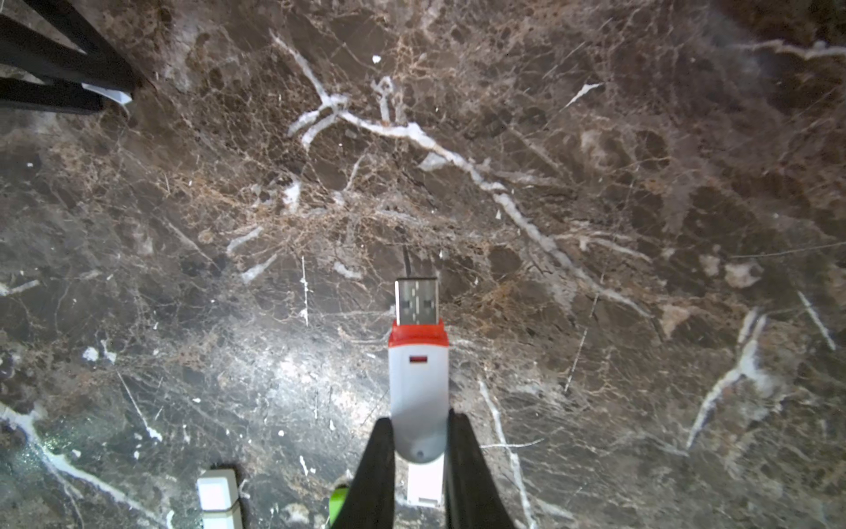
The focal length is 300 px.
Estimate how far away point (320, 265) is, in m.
0.156
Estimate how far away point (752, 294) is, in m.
0.141
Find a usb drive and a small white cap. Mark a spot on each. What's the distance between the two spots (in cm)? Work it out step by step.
Usb drive: at (418, 342), depth: about 8.4 cm
Small white cap: at (215, 483), depth: about 16.0 cm
Difference in the image plane: about 14.4 cm
Depth difference = 16.0 - 8.4 = 7.6 cm
Straight-line distance = sqrt(difference in the image plane^2 + depth difference^2) = sqrt(14.4^2 + 7.6^2) = 16.3 cm
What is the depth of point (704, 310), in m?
0.143
